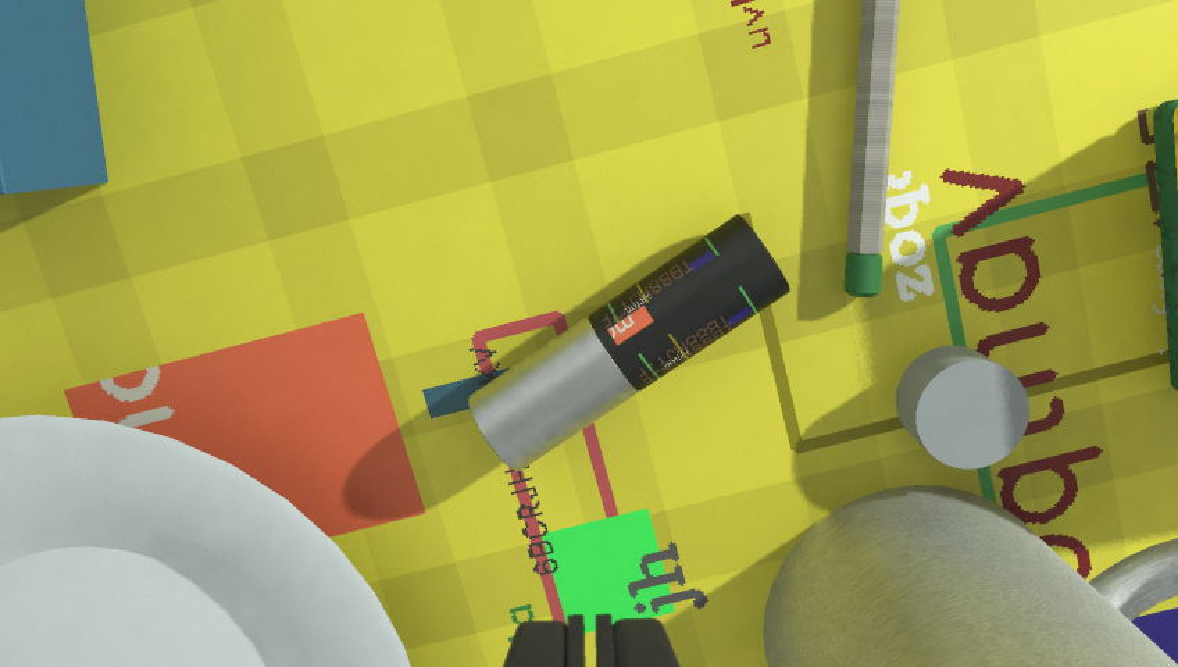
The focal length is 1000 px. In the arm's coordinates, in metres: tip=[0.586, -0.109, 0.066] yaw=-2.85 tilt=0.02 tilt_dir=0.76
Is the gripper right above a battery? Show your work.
Battery: at (628, 343)
Going straight down, the gripper lands at: (592, 398)
Error right in the picture: about 0.008 m
Error up in the picture: about 0.011 m
Picture right, in the arm's axes = (cos(yaw), sin(yaw)) = (cos(-2.85), sin(-2.85)) = (-0.958, -0.287)
Picture up, in the arm's axes = (-sin(yaw), cos(yaw)) = (0.287, -0.958)
Move = error right * picture right + error up * picture up = 0.008 * (-0.958, -0.287) + 0.011 * (0.287, -0.958) = (-0.005, -0.013) m
New position = tip + move = (0.586, -0.109) + (-0.005, -0.013) = (0.581, -0.122) m
Length of the move = sqrt((-0.005)^2 + (-0.013)^2) = 0.014 m
Lined up (within 0.02 m)? 0.014 < 0.02, so yes
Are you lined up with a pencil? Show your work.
Pencil: at (871, 146)
Going straight down, the gripper lands at: (592, 398)
Error right in the picture: about 0.055 m
Error up in the picture: about 0.046 m
Picture right, in the arm's axes = (cos(yaw), sin(yaw)) = (cos(-2.85), sin(-2.85)) = (-0.958, -0.287)
Picture up, in the arm's axes = (-sin(yaw), cos(yaw)) = (0.287, -0.958)
Move = error right * picture right + error up * picture up = 0.055 * (-0.958, -0.287) + 0.046 * (0.287, -0.958) = (-0.039, -0.060) m
New position = tip + move = (0.586, -0.109) + (-0.039, -0.060) = (0.547, -0.169) m
Length of the move = sqrt((-0.039)^2 + (-0.060)^2) = 0.072 m
Lined up (within 0.02 m)? 0.072 >= 0.02, so no
